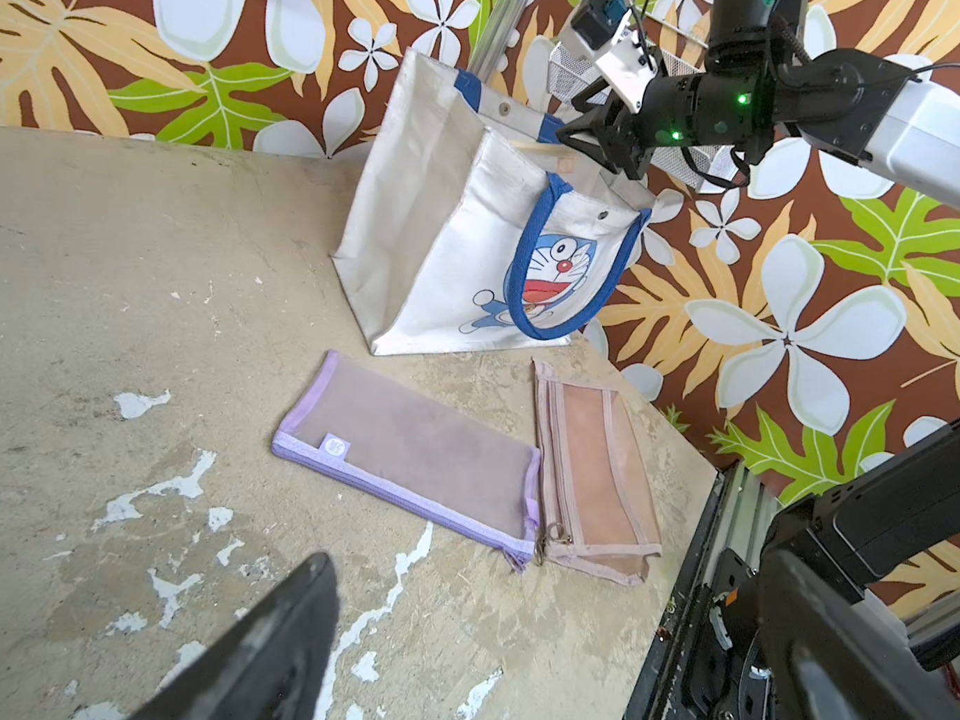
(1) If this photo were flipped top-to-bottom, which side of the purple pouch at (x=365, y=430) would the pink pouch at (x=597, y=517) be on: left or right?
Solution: right
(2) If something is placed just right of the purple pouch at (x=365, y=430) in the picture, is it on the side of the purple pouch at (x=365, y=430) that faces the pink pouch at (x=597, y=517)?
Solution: yes
